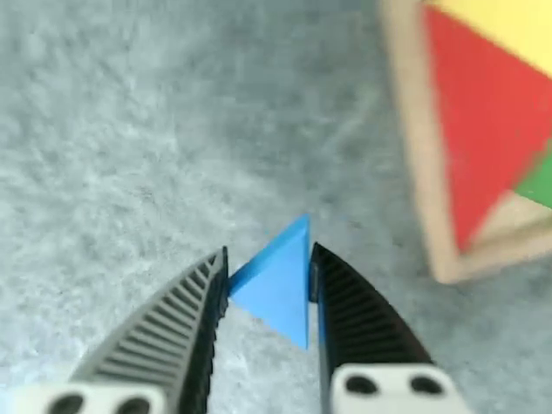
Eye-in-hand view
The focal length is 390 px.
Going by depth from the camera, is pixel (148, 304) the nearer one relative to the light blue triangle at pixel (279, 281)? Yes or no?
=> yes
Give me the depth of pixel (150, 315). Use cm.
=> approx. 9.5 cm
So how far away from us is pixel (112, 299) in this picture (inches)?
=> approx. 7.2 in
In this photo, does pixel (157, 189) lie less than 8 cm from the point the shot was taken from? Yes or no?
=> no
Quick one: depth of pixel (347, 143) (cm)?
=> approx. 15.4 cm
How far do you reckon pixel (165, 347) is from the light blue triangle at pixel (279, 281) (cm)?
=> approx. 4.4 cm
